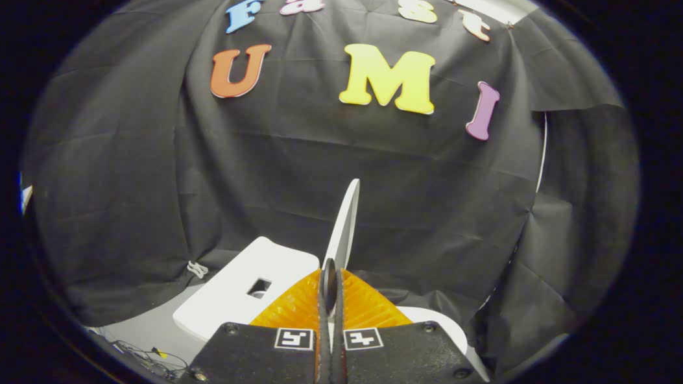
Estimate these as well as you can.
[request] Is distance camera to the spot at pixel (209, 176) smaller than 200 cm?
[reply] Yes
